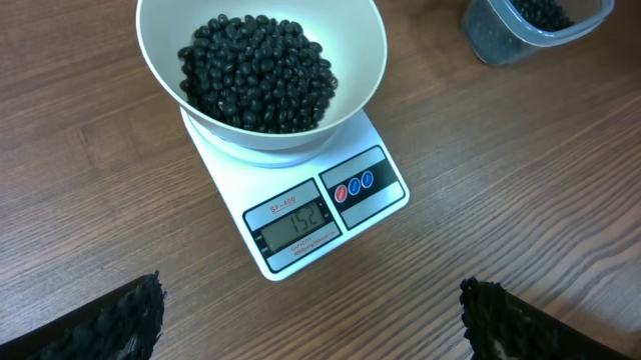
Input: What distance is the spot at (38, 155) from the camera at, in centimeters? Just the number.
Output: 25.9
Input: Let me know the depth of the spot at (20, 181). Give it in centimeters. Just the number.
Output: 25.1
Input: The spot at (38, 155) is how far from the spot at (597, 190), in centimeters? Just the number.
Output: 56.1
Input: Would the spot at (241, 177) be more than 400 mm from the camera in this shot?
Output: no
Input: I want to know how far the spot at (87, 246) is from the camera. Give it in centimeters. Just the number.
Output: 24.8
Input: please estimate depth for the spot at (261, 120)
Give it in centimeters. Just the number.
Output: 24.7
